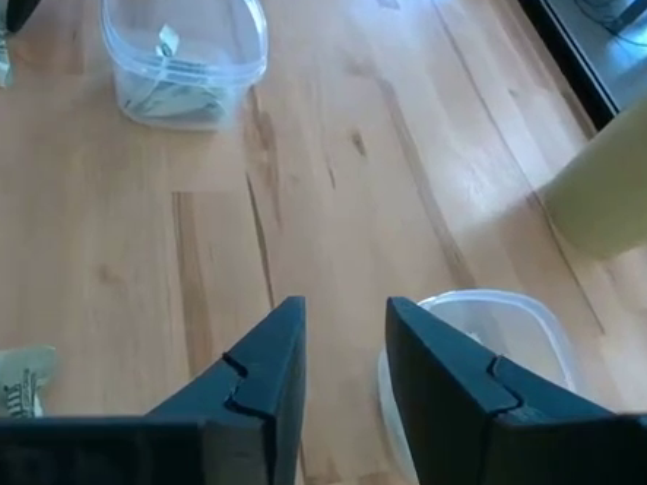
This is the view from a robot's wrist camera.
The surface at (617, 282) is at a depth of 0.36 m.
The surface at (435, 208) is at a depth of 0.33 m.
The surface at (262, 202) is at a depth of 0.27 m.
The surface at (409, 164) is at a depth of 0.34 m.
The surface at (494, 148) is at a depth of 0.39 m.
